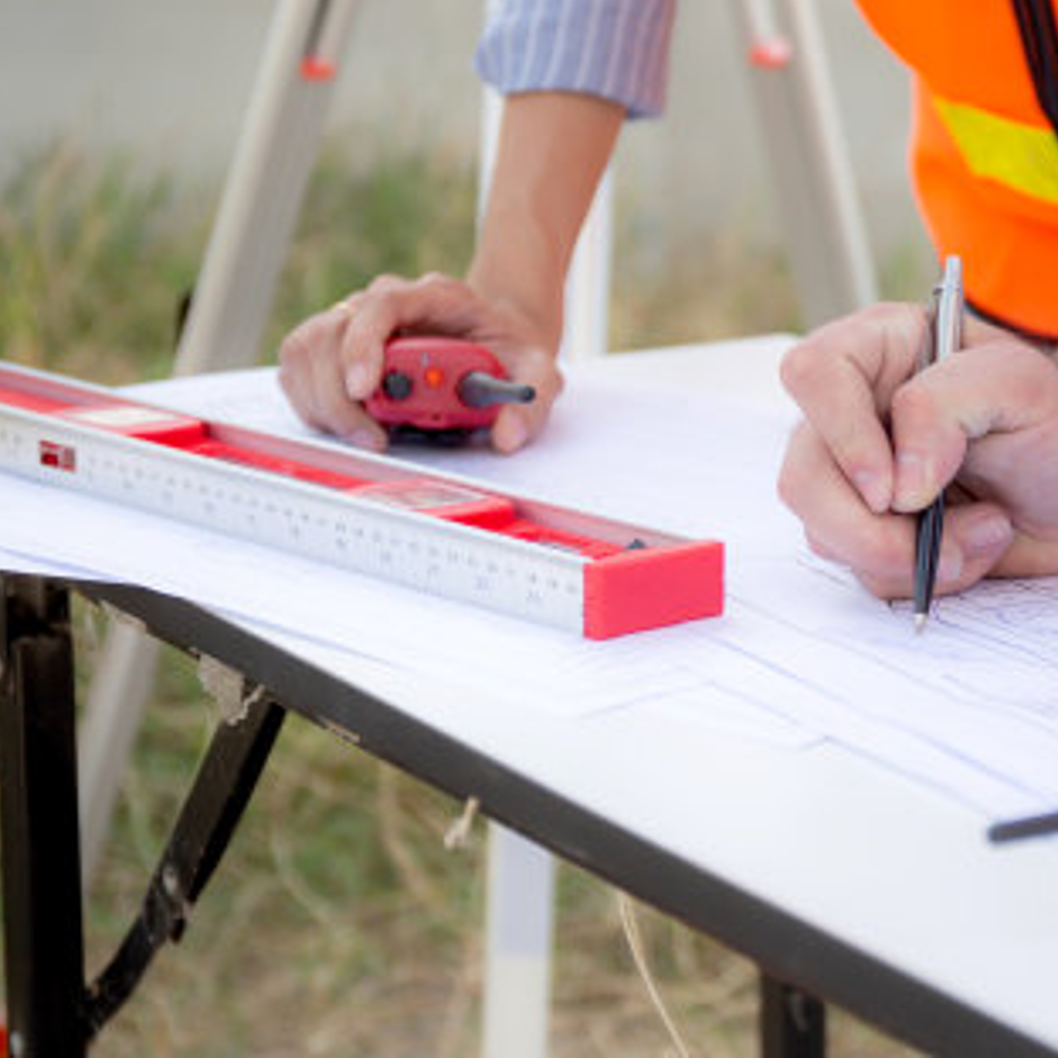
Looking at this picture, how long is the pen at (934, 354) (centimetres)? 12.5
